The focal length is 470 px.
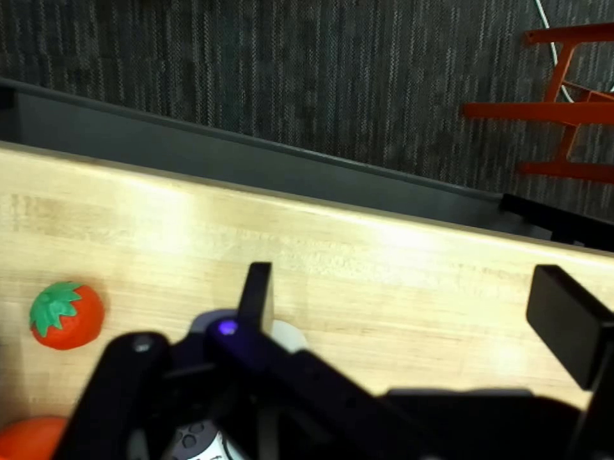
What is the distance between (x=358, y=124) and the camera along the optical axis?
1.356 metres

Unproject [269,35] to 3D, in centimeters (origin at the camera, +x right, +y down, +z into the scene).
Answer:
(-10.0, -52.2, 125.9)

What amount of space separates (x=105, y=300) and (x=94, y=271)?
0.96 inches

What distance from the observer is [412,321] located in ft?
1.327

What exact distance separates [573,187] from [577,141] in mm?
148

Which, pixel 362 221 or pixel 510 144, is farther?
pixel 510 144

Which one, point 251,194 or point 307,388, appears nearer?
point 307,388

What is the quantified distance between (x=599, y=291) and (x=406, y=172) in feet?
3.322

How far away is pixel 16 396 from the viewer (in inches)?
14.40

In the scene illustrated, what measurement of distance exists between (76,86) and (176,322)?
110.0 centimetres

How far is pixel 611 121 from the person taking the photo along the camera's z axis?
91.7 cm

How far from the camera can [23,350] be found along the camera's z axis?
35.7 cm

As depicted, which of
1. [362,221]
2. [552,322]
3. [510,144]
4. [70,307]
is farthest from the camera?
[510,144]

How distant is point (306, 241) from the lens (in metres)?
0.370

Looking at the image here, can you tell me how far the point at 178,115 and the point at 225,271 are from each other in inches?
40.31

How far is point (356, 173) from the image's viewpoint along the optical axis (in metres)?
1.379

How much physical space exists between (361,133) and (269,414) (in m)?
1.321

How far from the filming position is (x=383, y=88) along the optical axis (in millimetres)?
1339

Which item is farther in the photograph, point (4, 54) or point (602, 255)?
point (4, 54)

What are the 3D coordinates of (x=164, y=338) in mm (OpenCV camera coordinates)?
(-33, 25, 110)

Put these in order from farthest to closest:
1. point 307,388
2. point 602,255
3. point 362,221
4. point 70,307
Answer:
point 602,255 → point 362,221 → point 70,307 → point 307,388

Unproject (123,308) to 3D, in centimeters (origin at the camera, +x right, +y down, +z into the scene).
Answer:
(-14.0, 6.0, 36.1)

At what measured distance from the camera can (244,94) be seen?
4.240 feet
